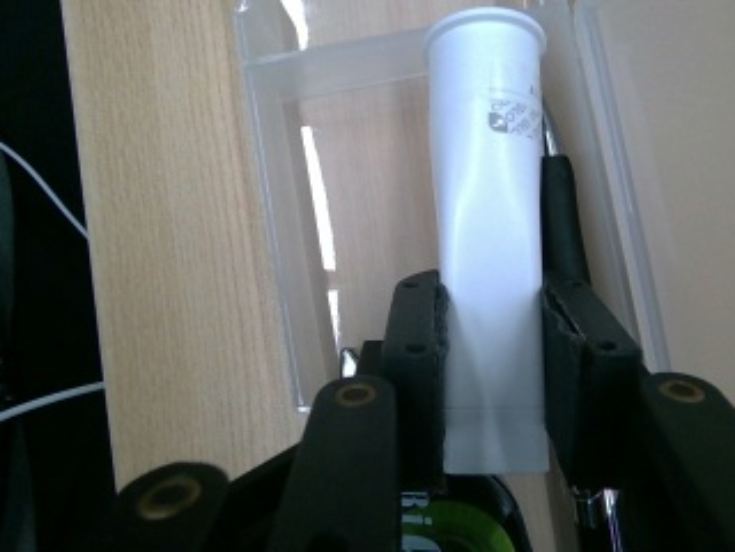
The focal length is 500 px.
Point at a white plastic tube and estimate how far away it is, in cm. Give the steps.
Location: (483, 42)
Edges: (440, 240), (539, 240)
Span in pixels = 539 − 440 = 99 px
Actual span ≈ 1.6 cm
Depth = focal length × actual span / span in pixels = 500 × 1.6 / 99 = 8.1 cm
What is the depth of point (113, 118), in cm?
12.5
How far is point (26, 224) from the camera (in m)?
0.194
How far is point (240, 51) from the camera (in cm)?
12.5
